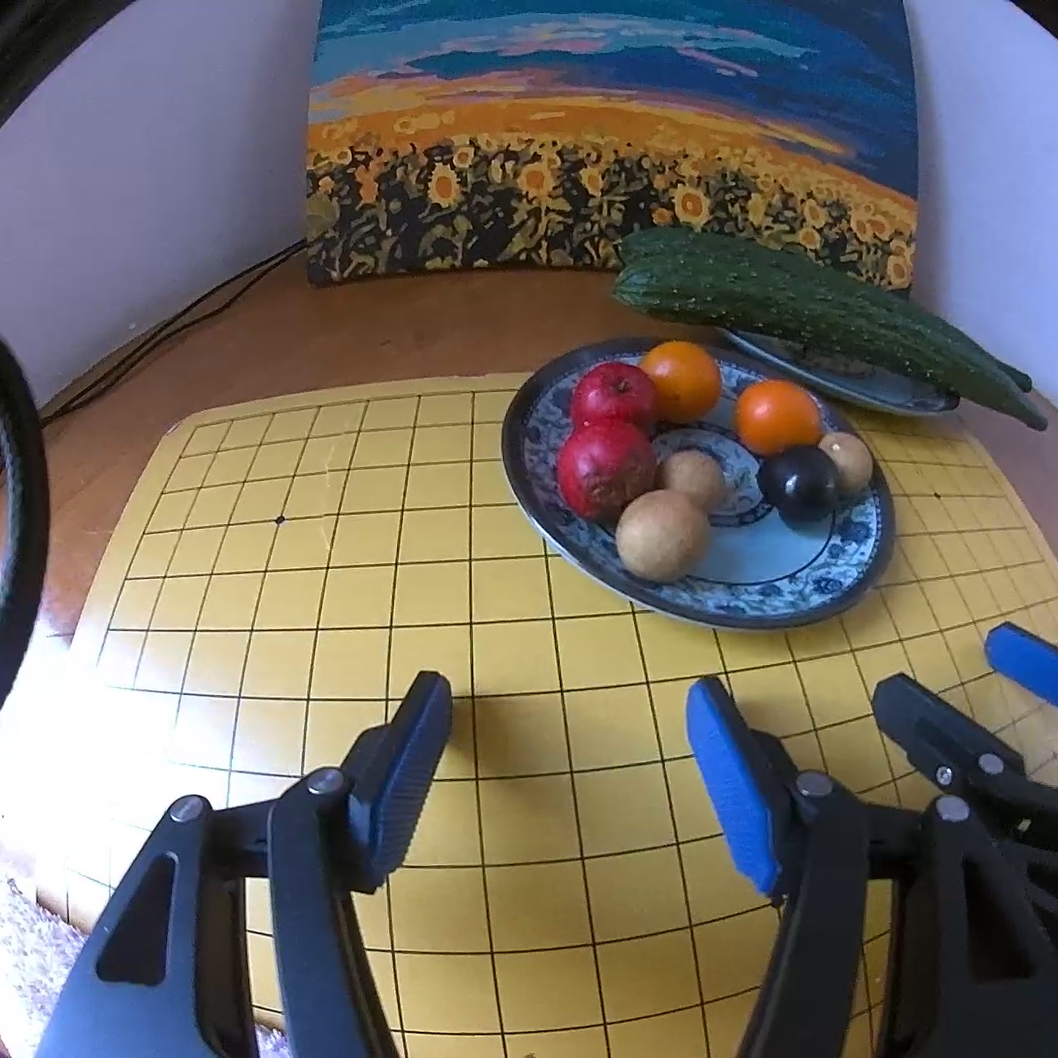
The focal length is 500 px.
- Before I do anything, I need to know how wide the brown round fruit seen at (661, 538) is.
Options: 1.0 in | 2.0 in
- 1.0 in
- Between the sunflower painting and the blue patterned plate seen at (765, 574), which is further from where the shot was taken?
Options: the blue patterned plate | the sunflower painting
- the sunflower painting
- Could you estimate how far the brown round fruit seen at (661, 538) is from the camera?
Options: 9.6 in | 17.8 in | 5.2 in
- 5.2 in
